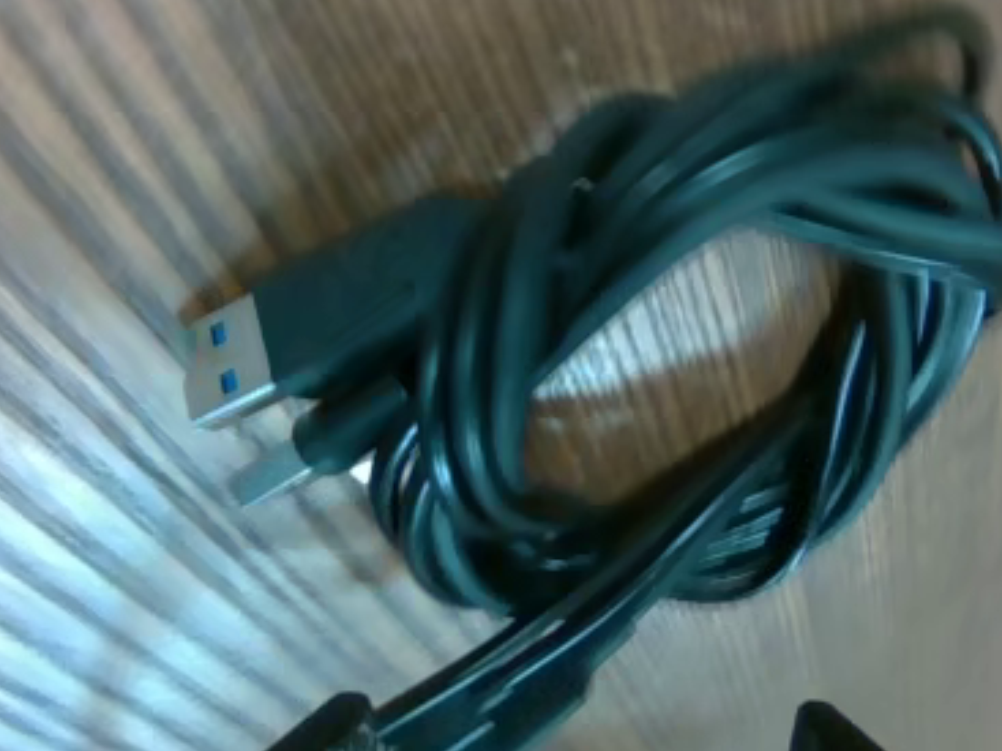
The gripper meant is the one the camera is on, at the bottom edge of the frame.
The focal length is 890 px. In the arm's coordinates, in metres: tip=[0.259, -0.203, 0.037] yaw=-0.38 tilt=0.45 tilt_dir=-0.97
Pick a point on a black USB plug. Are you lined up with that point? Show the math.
Black USB plug: at (320, 331)
Where the gripper would land: (495, 540)
Error right in the image ~ -0.016 m
Error up in the image ~ 0.031 m
Image right, in the arm's axes = (cos(yaw), sin(yaw)) = (cos(-0.38), sin(-0.38)) = (0.929, -0.371)
Image up, in the arm's axes = (-sin(yaw), cos(yaw)) = (0.371, 0.929)
Move = error right * image right + error up * image up = -0.016 * (0.929, -0.371) + 0.031 * (0.371, 0.929) = (-0.003, 0.035) m
New position = tip + move = (0.259, -0.203) + (-0.003, 0.035) = (0.256, -0.168) m
Length of the move = sqrt((-0.003)**2 + 0.035**2) = 0.035 m
Lined up (within 0.02 m)? 0.035 >= 0.02, so no
